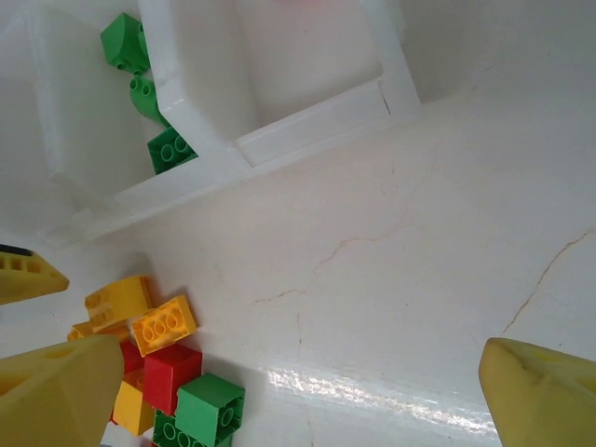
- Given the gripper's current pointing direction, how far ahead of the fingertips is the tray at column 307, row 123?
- 13.8 cm
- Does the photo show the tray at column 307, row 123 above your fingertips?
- yes
